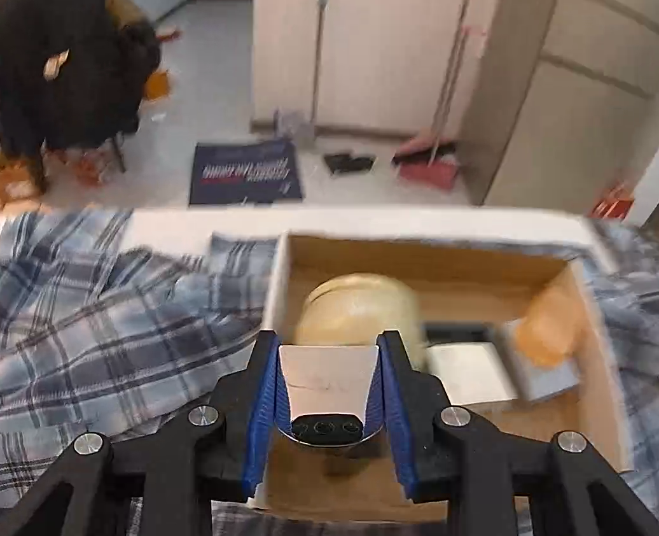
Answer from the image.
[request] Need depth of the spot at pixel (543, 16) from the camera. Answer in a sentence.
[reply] The estimated depth of the spot at pixel (543, 16) from the camera is 851 millimeters.
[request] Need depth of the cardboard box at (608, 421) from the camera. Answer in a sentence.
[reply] The estimated depth of the cardboard box at (608, 421) from the camera is 208 millimeters.
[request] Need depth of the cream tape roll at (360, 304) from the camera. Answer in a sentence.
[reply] The estimated depth of the cream tape roll at (360, 304) from the camera is 203 millimeters.
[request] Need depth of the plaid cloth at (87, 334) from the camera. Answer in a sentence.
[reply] The estimated depth of the plaid cloth at (87, 334) from the camera is 224 millimeters.
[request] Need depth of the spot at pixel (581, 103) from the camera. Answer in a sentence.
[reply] The estimated depth of the spot at pixel (581, 103) from the camera is 999 millimeters.
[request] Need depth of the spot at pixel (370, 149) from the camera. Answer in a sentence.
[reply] The estimated depth of the spot at pixel (370, 149) from the camera is 1649 millimeters.
